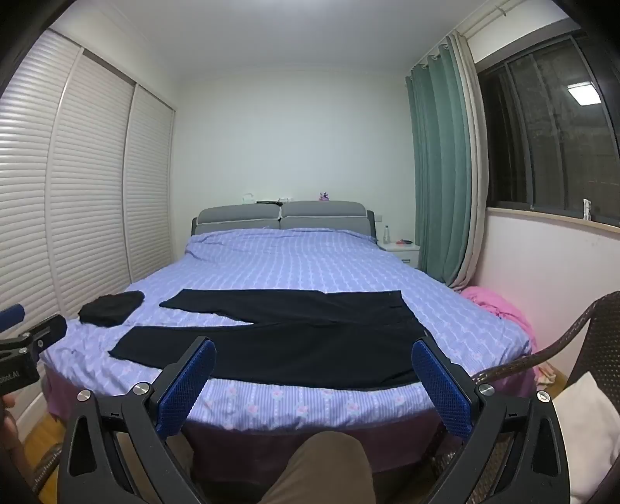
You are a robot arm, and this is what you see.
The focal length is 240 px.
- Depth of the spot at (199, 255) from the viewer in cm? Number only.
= 167
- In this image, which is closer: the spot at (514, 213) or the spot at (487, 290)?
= spot at (514, 213)
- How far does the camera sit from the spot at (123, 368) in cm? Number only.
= 42
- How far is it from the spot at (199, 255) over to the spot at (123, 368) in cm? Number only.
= 134
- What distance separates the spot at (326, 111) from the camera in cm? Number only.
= 238
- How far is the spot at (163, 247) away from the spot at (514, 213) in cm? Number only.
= 332
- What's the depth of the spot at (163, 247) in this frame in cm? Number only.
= 239
